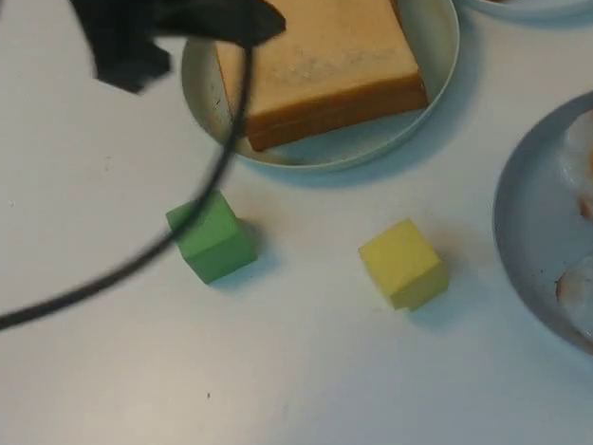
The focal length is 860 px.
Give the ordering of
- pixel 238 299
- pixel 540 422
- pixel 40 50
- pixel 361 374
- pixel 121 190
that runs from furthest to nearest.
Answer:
pixel 40 50 > pixel 121 190 > pixel 238 299 > pixel 361 374 > pixel 540 422

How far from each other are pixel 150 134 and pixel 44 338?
0.497 feet

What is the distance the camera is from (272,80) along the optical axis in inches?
21.66

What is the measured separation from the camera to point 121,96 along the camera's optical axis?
634mm

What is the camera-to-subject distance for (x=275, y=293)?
52.1 centimetres

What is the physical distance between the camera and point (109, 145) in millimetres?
614

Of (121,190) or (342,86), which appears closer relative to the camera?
(342,86)

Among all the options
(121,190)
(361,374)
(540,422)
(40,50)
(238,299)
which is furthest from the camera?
(40,50)

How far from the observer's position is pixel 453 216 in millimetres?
512

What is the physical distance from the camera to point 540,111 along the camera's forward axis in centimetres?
53.2

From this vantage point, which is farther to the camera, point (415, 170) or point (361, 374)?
point (415, 170)

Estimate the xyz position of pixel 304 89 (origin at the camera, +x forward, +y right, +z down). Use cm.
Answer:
(54.0, 0.5, -8.2)

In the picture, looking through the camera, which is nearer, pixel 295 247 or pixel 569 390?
pixel 569 390

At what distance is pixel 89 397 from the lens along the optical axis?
1.714 ft

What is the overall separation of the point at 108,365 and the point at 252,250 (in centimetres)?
10.7

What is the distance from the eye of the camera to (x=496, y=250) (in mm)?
471

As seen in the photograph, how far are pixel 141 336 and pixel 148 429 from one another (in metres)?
0.058

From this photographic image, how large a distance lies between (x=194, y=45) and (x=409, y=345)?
0.872 ft

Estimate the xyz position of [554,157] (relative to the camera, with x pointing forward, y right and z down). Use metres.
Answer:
(0.504, 0.155, -0.039)

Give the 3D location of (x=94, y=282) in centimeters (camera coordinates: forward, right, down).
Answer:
(55.3, -12.1, 3.7)

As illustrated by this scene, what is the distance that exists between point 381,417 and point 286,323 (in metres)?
0.083

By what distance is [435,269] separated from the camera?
1.524 ft

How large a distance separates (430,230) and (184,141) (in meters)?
0.185
